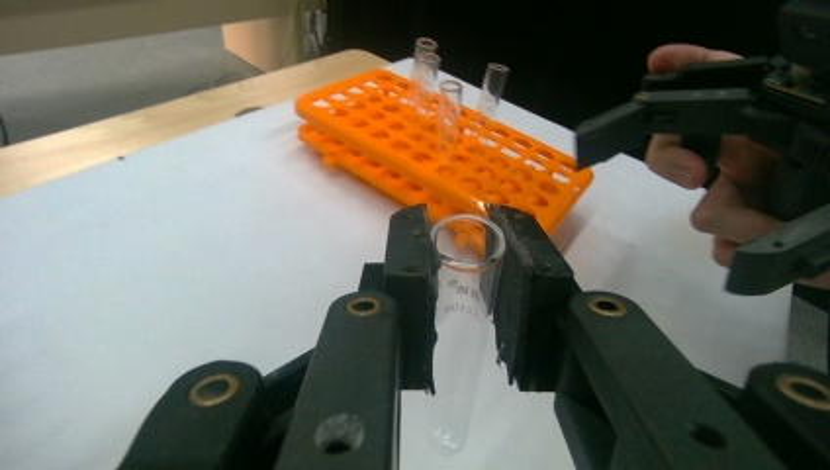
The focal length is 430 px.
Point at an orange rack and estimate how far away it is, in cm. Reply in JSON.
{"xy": [365, 130], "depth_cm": 35.0}
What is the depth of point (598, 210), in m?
0.401
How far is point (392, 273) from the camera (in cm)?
7.9
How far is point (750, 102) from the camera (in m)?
0.193
